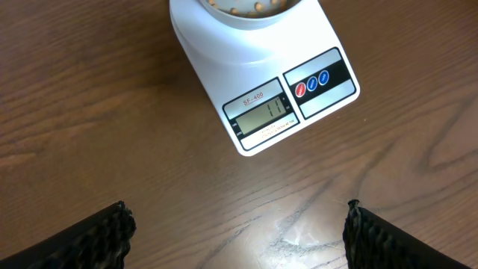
1. So how far away from us is the scale at (254, 67) in this picture?
about 25.3 centimetres
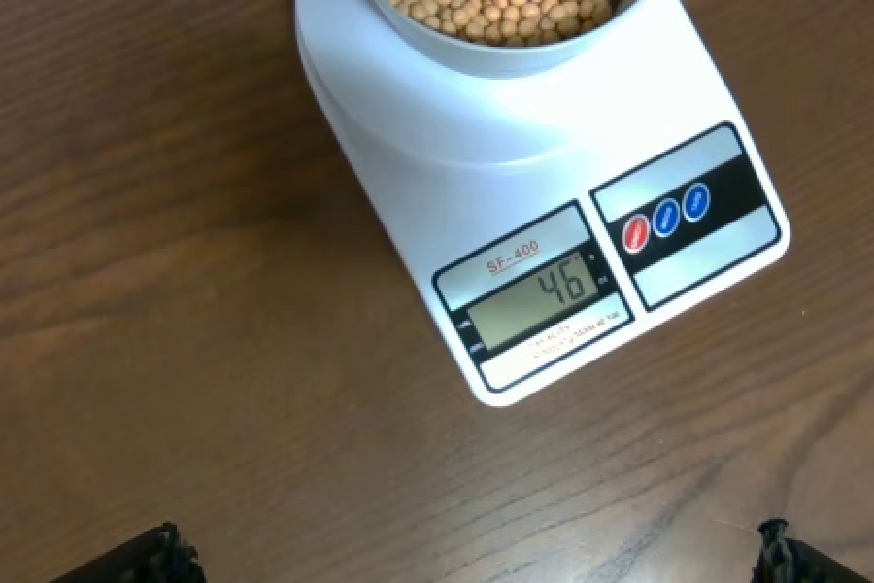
2. So how far away from us is the bowl at (496, 57) in this picture?
about 21.0 centimetres
